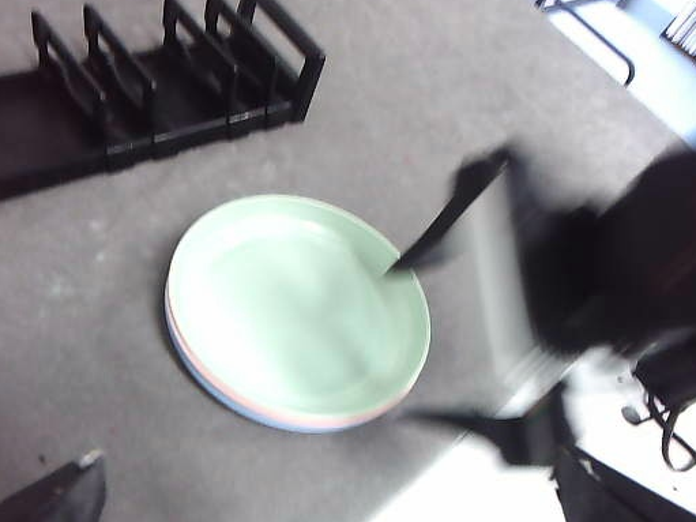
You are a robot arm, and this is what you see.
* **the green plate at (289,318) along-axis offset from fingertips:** 348 millimetres
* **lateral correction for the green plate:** left
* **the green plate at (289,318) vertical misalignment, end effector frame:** down 99 millimetres
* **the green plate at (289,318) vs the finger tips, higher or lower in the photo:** higher
